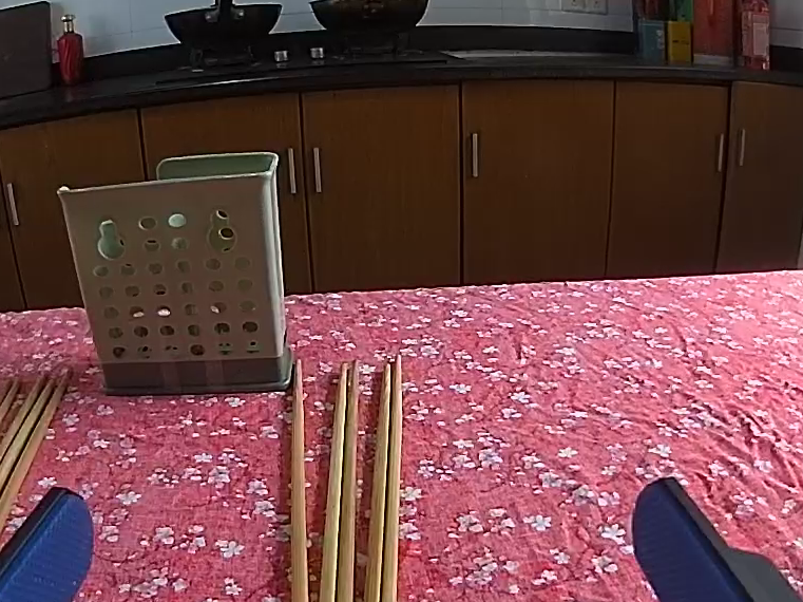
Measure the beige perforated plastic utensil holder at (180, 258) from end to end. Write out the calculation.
Physical size ≈ 15.2 cm
Edges: (167, 160), (183, 392)
Apparent size = √((183 - 167)² + (392 - 160)²) = 233 px
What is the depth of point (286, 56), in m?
1.529
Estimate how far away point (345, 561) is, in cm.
26.6
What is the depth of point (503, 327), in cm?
48.4
